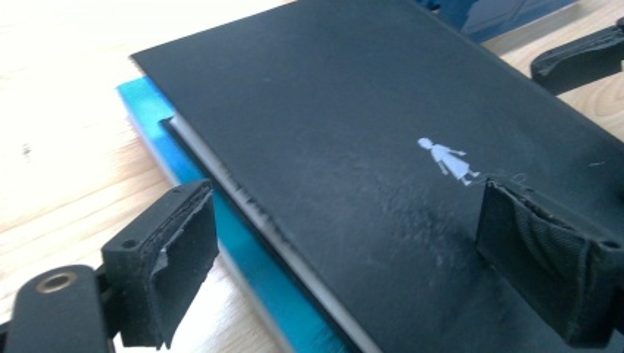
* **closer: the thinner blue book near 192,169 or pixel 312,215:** pixel 312,215
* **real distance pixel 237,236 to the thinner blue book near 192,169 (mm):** 37
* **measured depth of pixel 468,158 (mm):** 107
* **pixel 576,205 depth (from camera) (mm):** 103
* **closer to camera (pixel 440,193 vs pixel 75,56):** pixel 440,193
